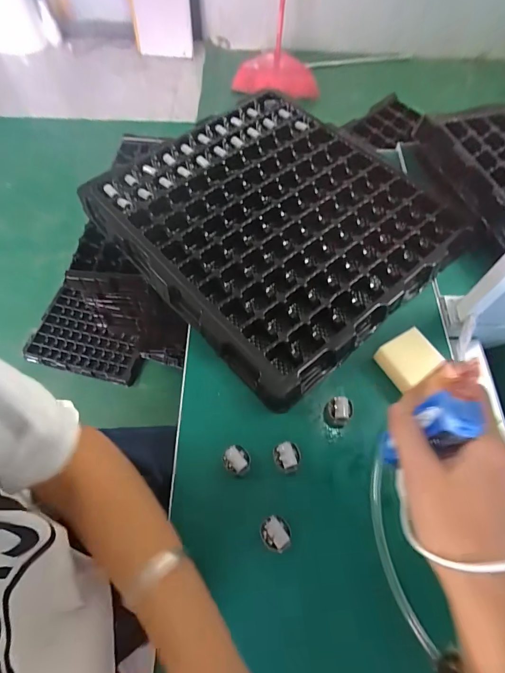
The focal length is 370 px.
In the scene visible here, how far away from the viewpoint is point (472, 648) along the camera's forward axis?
18.5cm

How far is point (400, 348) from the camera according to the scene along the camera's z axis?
0.386 m

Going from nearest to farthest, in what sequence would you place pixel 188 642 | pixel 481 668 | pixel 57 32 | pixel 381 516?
pixel 481 668 → pixel 188 642 → pixel 381 516 → pixel 57 32

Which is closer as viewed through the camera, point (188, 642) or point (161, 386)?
point (188, 642)

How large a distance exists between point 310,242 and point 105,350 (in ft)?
3.102

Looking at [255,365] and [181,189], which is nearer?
[255,365]

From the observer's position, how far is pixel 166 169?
50.7 centimetres

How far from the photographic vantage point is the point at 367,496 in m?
0.344

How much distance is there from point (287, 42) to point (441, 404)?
7.030 ft

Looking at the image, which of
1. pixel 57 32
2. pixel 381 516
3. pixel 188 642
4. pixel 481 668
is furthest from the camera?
pixel 57 32

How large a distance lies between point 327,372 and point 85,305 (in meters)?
1.083

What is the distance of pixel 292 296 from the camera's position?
0.409 m

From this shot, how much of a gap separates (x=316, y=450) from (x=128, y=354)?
3.097ft

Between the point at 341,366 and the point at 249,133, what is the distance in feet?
1.205

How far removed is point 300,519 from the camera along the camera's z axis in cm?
35.9

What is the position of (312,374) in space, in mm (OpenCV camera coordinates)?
(62, 39, 380)

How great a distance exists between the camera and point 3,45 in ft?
6.778

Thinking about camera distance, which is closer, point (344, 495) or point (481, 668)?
point (481, 668)

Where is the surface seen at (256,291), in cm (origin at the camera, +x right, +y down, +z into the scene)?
(0.5, -5.1, 41.6)

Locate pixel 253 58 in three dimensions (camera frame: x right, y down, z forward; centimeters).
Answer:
(0.4, -127.5, 169.7)

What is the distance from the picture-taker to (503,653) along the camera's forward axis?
7.08 inches

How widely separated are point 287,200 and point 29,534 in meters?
0.431

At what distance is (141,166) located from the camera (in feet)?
1.691
